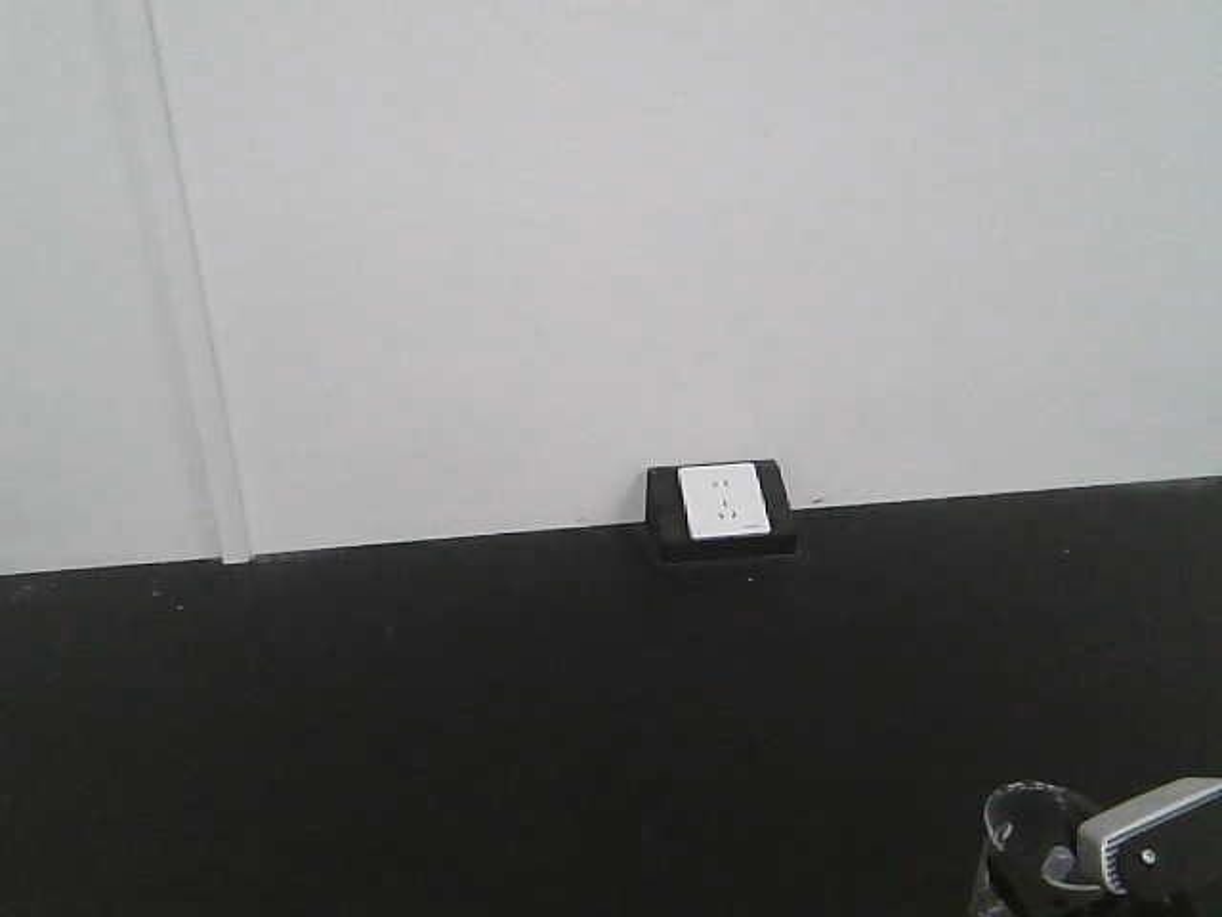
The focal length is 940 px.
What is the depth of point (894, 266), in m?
0.98
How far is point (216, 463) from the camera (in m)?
0.94
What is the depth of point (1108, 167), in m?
0.97
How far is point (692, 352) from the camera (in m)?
0.98
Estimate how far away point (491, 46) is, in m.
0.83
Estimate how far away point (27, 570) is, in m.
0.95
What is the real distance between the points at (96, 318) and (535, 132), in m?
0.44
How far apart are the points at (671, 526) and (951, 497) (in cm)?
36.6
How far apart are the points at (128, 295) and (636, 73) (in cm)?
51.1
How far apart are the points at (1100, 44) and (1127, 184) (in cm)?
14.9
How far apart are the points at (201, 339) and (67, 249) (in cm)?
13.3
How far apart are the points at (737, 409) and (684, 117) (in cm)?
30.7
